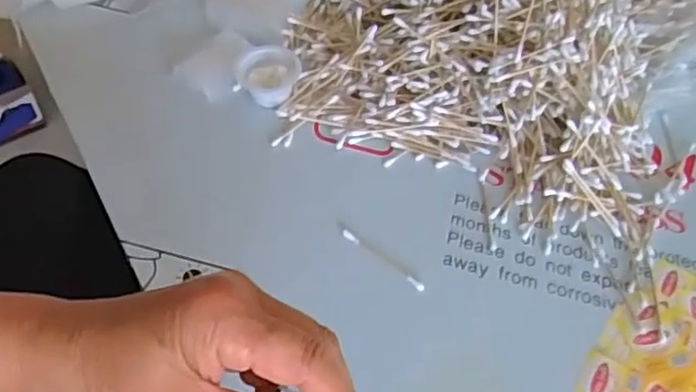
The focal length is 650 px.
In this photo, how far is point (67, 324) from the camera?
254 mm

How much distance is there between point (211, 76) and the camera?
55.2 cm

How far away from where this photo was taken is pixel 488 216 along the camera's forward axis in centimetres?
51.0

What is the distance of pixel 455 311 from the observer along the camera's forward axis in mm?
464

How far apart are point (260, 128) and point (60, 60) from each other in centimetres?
18.2

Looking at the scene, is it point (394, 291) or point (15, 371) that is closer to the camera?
point (15, 371)

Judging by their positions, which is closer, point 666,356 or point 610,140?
point 666,356

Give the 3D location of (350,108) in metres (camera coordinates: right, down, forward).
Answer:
(0.002, -0.074, 0.549)

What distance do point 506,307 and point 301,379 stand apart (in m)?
0.256

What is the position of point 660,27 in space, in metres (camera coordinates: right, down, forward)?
(0.286, -0.154, 0.595)

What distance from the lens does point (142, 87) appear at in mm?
546

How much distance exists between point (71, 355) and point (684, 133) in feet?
1.740

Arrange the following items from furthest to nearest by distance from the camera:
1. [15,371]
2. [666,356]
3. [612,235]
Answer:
1. [612,235]
2. [666,356]
3. [15,371]

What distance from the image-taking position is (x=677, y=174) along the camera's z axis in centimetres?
54.6

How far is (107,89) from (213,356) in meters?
0.364

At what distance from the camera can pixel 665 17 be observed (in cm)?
59.2

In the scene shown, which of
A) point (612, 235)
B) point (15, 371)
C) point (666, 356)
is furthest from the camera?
point (612, 235)

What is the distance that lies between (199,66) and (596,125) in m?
0.327

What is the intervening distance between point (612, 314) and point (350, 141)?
24.0 cm

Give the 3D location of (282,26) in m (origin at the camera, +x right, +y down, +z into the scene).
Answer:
(-0.058, -0.150, 0.578)

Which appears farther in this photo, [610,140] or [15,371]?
[610,140]

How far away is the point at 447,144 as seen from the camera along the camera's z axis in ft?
1.759

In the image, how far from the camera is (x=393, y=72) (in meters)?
0.541
